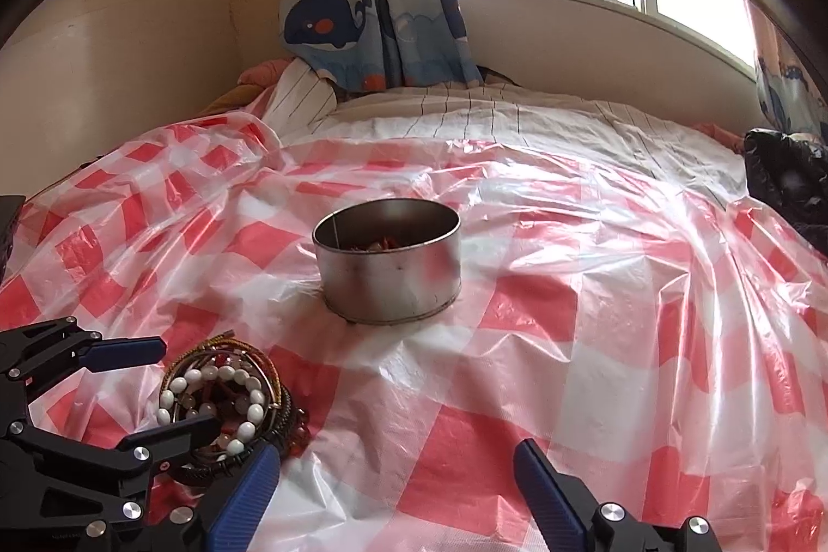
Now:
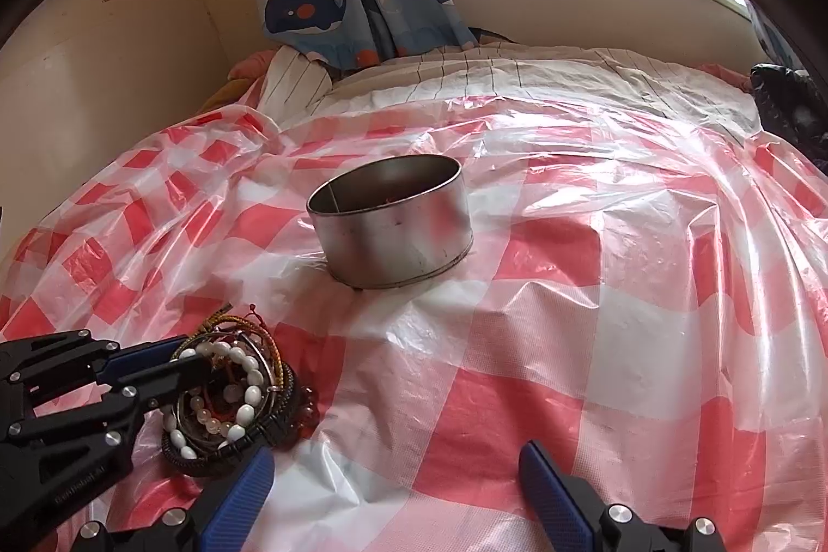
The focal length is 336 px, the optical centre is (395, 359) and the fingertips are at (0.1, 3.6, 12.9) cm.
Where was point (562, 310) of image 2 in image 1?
[538, 362]
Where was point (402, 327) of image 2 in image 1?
[394, 364]
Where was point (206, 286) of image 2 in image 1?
[203, 298]
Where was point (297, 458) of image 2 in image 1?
[288, 475]
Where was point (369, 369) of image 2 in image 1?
[361, 399]
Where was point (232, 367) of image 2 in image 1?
[232, 385]
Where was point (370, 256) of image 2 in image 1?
[368, 294]
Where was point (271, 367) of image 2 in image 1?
[269, 388]
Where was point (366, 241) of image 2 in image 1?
[366, 280]
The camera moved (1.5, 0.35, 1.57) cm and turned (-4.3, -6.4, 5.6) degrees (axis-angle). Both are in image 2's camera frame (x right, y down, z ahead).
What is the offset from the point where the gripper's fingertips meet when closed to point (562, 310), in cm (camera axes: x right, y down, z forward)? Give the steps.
Same point in image 1: (538, 362)
Lens distortion: too large to triangulate
Depth ≈ 13.5 cm
Right of the camera ≈ 7.5 cm
Down from the camera ≈ -2.2 cm
Offset = (right, down, depth) − fingertips = (7.5, -2.2, 13.5) − (0.1, 3.6, 12.9) = (7.4, -5.8, 0.6) cm
Between the fingers? no
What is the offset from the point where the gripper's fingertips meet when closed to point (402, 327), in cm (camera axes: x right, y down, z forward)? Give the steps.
Same point in image 1: (394, 364)
Lens distortion: small
Corrected for the turn = (394, 364) rotated by (4.3, 6.4, -5.6) degrees = (431, 337)
Shift in x = 431 − 402 = 29 px
Pixels from centre = 431 − 395 = 36 px
Depth = (focal length × move right − pixels from centre × move ahead) / shift = (336 × 1.5 − 36 × 1.57) / 29 = (504 − 56.52) / 29 = 447.48 / 29 = 15.4 cm
Right of the camera = (x − centre x) × depth / focal length = (402 − 395) × 15.4 / 336 = 0.3 cm
Down from the camera = (y − centre y) × depth / focal length = (327 − 359) × 15.4 / 336 = -1.5 cm
Offset = (right, down, depth) − fingertips = (0.3, -1.5, 15.4) − (0.1, 3.6, 12.9) = (0.2, -5.1, 2.5) cm
Between the fingers? no
